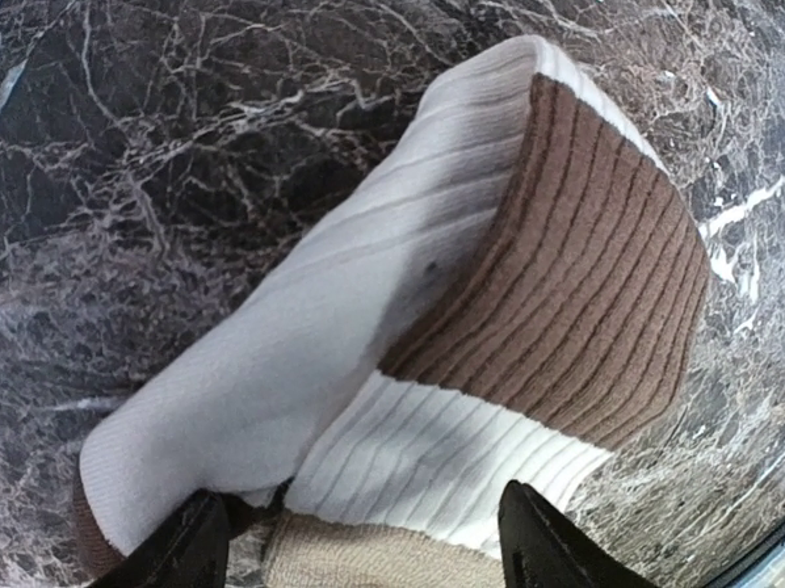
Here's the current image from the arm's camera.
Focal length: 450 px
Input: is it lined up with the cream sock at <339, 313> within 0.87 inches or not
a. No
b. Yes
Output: a
